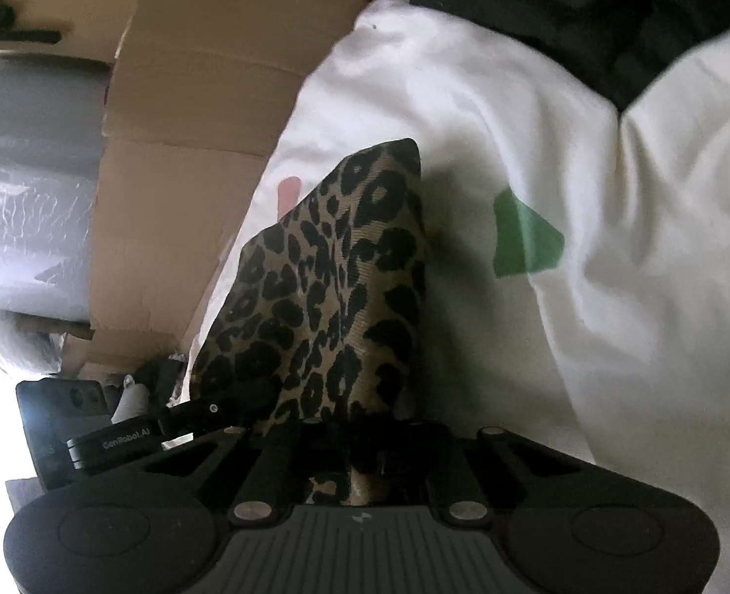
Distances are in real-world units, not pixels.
- If I drew a straight line from the point at (238,94) to the point at (189,220), how long would it be? Round it. Don't use digits.
- twenty-one centimetres
- From the viewpoint of this shot, is the point at (599,395) under 20 centimetres away? Yes or no?
- yes
- Can you see whether the point at (537,419) or the point at (180,220) is farther from the camera?
- the point at (180,220)
- whats closer to the camera the point at (189,220) or the point at (238,94)
- the point at (238,94)
- Find the distance between the point at (305,103) and the camera. Round it. Don't use digits.
- thirty centimetres
